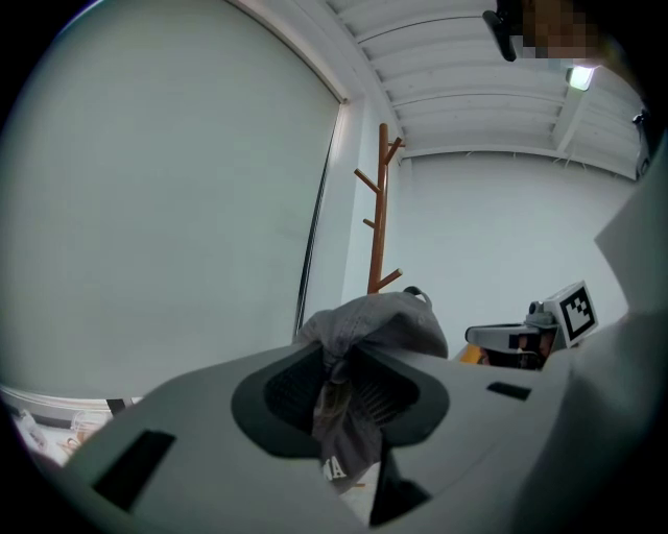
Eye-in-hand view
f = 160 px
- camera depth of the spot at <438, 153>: 139 cm
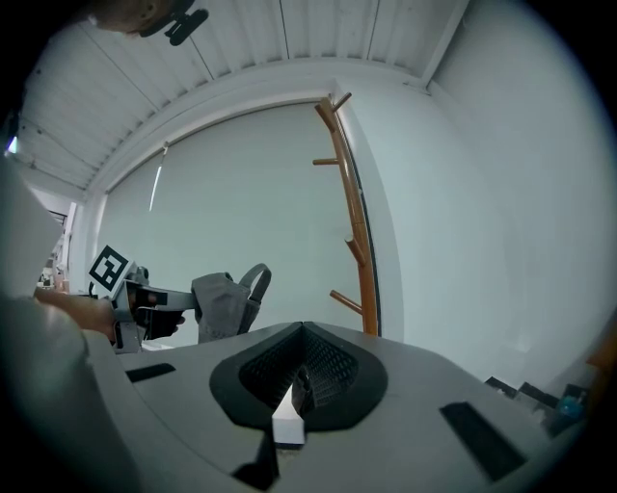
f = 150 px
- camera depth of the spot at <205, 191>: 88 cm
